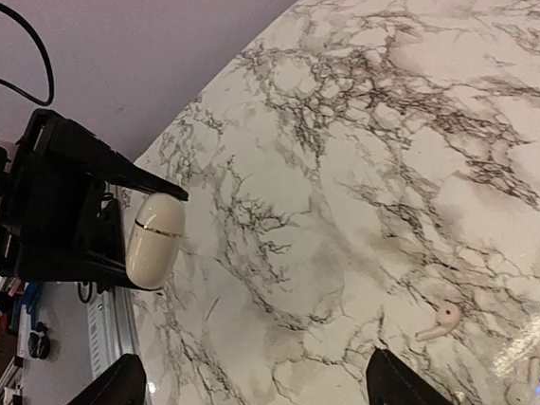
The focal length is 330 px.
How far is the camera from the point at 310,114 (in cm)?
36.1

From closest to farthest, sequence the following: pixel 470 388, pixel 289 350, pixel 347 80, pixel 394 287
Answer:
1. pixel 470 388
2. pixel 394 287
3. pixel 289 350
4. pixel 347 80

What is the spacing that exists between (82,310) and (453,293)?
0.542m

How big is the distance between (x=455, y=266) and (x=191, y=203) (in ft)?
1.046

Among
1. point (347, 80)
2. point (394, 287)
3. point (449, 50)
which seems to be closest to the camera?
point (394, 287)

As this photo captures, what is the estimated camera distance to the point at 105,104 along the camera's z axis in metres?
0.581

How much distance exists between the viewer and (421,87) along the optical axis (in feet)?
0.926

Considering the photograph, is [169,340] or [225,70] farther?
[225,70]

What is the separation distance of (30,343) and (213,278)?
55.4 centimetres

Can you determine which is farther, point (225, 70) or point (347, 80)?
point (225, 70)

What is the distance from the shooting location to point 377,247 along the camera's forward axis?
0.238 m

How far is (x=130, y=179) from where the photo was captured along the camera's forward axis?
6.23 inches

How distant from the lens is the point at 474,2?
0.286 metres

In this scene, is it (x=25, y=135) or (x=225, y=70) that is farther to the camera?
(x=225, y=70)

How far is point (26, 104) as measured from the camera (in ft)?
1.645

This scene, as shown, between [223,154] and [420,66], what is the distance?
10.46 inches

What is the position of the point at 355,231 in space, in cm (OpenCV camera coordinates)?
(6.9, 2.3, 25.6)

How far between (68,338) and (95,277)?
462 millimetres

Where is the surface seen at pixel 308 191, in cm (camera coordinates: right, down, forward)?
(3.6, -1.1, 30.7)

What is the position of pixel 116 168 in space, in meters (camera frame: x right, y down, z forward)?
(-0.080, -0.018, 0.156)

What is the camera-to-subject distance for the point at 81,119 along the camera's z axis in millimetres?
574

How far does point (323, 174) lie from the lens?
1.003 feet

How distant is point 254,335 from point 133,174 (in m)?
0.175
